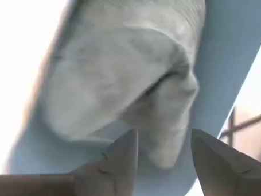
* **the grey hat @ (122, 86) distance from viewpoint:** 16.6 cm
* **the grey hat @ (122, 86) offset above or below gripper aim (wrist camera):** 1.3 cm up
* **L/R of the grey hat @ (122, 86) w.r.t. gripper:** Left
